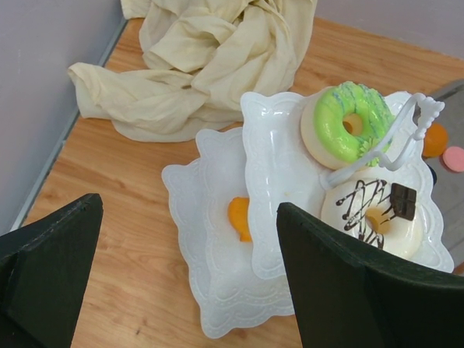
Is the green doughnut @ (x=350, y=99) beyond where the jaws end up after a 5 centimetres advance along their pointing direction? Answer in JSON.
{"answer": true}
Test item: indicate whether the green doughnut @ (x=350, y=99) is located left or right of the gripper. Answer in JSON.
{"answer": "right"}
